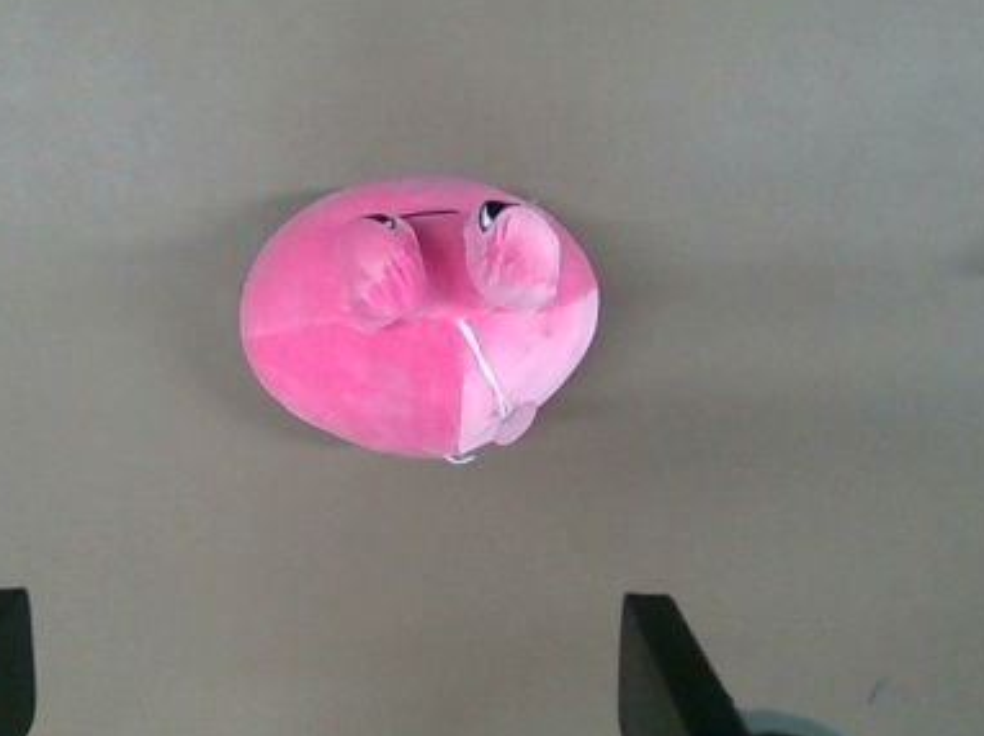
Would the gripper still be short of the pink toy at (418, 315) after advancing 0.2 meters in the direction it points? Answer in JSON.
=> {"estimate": true}
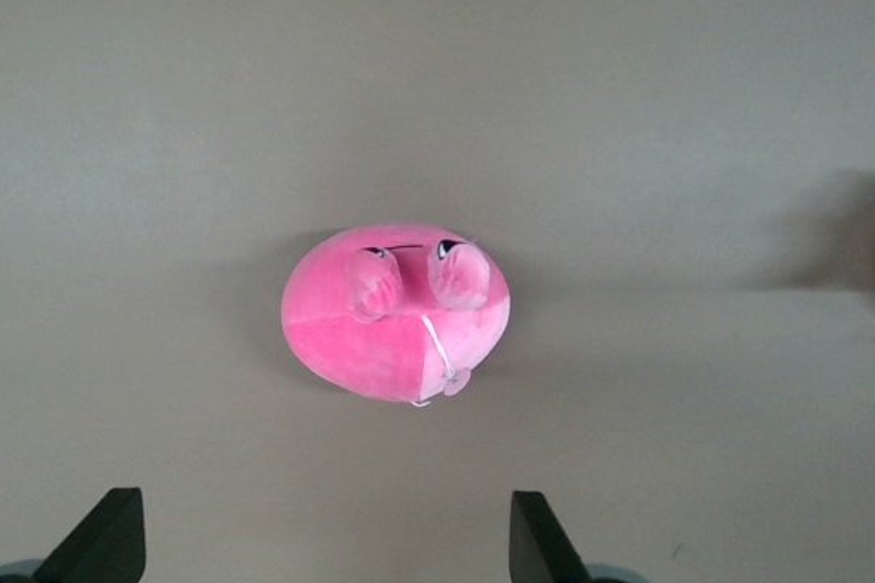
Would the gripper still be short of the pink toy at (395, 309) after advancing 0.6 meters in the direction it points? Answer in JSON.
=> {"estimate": false}
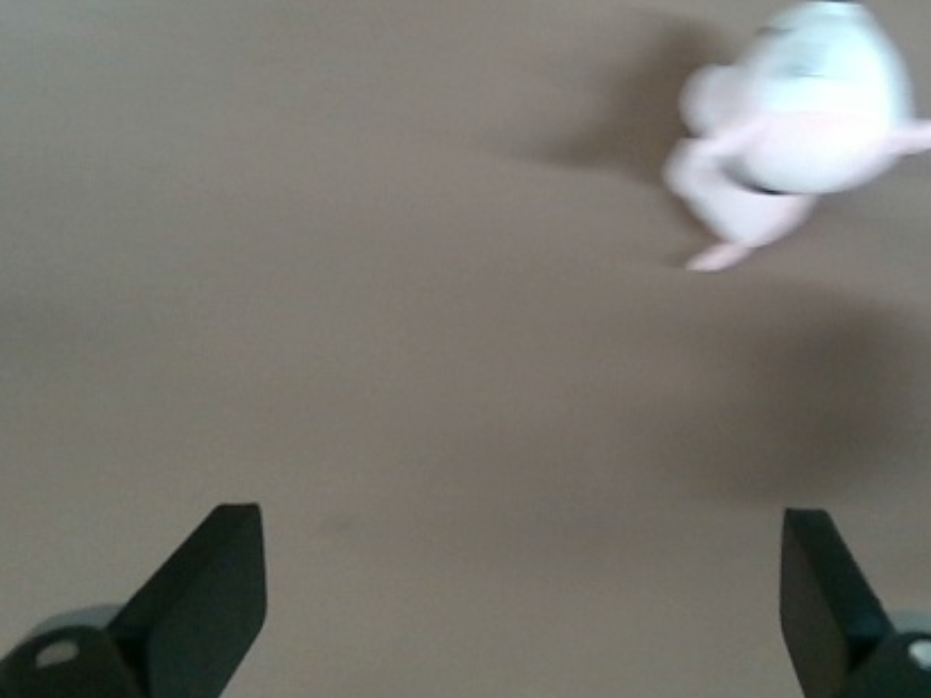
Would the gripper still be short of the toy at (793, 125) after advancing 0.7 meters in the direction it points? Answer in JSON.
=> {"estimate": false}
